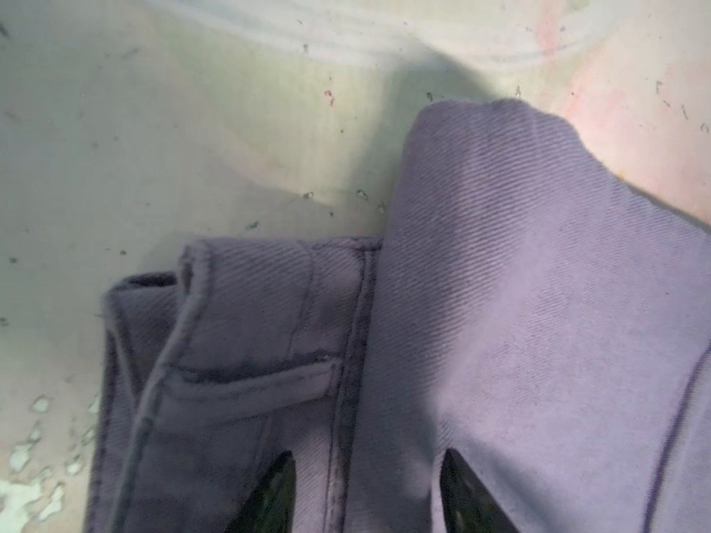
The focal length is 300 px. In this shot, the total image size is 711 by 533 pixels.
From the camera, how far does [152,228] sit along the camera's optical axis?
0.095m

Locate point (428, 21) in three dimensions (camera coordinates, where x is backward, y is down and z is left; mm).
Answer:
(-117, -88, -28)

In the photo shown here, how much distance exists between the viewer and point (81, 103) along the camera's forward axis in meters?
0.088

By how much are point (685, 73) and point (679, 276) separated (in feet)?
0.374

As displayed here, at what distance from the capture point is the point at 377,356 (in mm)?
97

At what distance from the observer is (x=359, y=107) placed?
111mm

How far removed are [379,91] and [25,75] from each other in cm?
10.0

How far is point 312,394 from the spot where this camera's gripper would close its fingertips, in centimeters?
2.5

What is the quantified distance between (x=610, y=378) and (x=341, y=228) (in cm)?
14.6

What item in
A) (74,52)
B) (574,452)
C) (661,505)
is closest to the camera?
(74,52)

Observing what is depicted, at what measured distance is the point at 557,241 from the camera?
0.117m

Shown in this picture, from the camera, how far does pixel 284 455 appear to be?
0.087 metres

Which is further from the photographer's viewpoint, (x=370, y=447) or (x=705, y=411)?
(x=705, y=411)

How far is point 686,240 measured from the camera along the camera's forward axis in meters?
0.158

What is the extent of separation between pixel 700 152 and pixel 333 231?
245mm

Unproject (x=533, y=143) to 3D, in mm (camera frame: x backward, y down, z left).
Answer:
(-91, -35, -55)

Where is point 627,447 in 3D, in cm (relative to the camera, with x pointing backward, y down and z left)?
(-14.5, 8.9, -14.3)

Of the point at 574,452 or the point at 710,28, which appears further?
the point at 710,28

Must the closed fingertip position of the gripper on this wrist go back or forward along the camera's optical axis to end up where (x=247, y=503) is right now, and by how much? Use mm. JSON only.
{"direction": "back", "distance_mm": 23}

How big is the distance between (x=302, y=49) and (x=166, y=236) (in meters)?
0.072

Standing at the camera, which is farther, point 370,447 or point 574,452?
point 574,452

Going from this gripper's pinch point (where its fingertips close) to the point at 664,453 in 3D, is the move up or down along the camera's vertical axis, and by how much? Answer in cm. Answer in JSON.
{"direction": "down", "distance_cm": 4.6}

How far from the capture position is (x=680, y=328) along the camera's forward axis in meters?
0.154

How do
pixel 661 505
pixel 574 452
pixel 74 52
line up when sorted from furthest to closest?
pixel 661 505, pixel 574 452, pixel 74 52

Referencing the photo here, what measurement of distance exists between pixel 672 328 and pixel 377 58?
19.8cm

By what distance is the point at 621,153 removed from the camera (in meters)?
0.158

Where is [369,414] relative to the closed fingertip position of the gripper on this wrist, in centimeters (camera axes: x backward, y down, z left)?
(-0.4, -0.8, 0.1)
